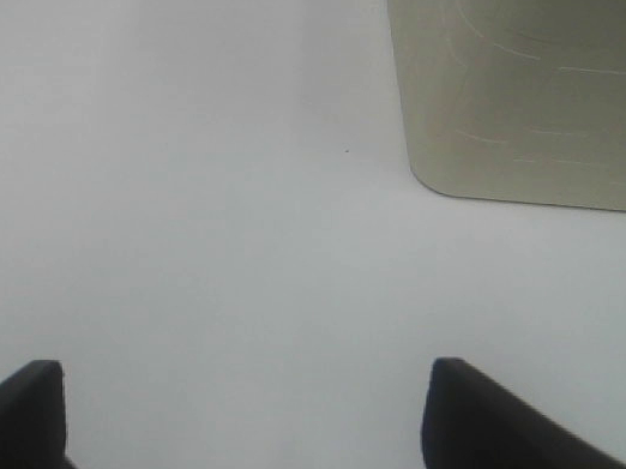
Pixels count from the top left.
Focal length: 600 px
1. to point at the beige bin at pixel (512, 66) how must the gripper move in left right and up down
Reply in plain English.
Before approaching the beige bin, the arm must first move 6 inches right and 2 inches up.
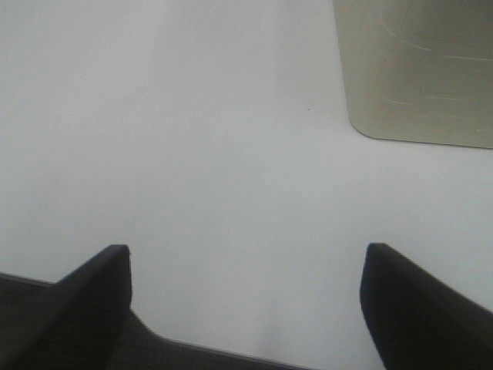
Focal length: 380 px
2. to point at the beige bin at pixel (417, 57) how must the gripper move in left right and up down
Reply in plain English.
Before approaching the beige bin, the arm must first move 6 inches right and 2 inches up.
